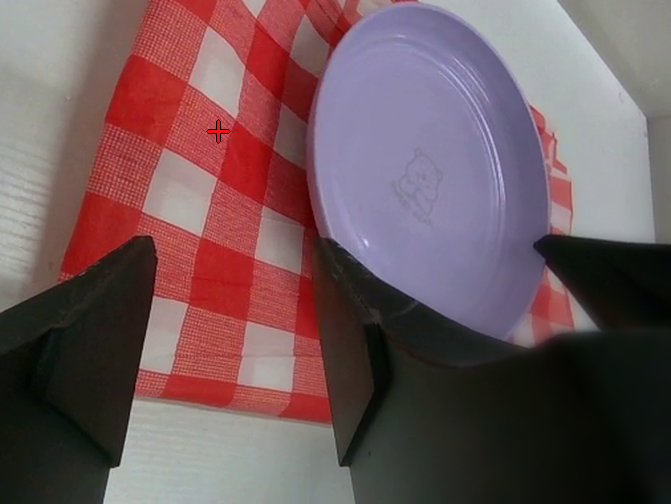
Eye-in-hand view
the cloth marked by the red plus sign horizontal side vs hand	left
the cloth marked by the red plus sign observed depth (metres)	0.22
